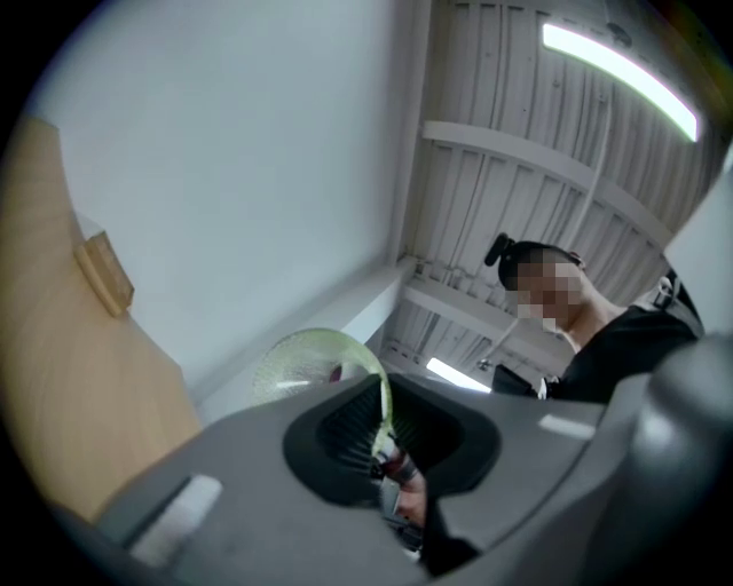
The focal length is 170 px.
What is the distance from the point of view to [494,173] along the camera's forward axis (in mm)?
1141

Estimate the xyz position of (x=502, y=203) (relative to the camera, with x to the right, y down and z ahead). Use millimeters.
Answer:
(1145, -775, 1232)

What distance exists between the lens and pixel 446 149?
1.25 meters

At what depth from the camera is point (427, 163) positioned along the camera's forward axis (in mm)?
1357

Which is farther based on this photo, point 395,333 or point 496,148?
point 395,333

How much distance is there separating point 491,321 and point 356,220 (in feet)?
5.53

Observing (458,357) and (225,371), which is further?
(458,357)

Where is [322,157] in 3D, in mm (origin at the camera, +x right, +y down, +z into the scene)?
(-255, -659, 714)

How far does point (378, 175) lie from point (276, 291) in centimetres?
104.0

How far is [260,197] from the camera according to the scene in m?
0.58

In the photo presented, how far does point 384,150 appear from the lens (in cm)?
103.2

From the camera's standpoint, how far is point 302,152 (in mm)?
624

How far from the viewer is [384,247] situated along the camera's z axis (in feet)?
5.38

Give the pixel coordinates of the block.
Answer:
(105, 274)

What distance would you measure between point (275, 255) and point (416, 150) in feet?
4.26

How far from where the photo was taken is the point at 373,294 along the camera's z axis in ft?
4.79

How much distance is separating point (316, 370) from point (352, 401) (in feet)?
0.22
